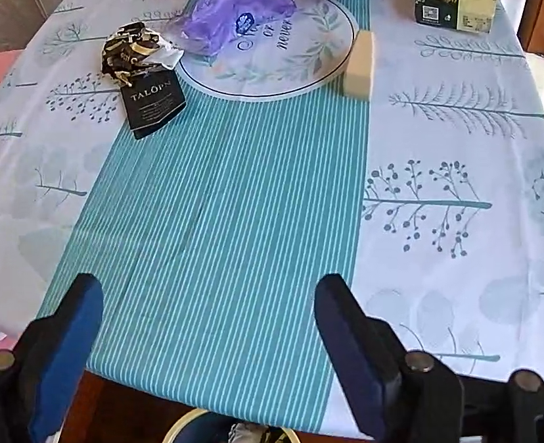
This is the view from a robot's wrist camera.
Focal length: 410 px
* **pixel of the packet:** (152, 102)
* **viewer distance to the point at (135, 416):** 828 mm
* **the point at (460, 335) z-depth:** 246 mm
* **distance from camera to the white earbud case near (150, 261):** White earbud case not visible
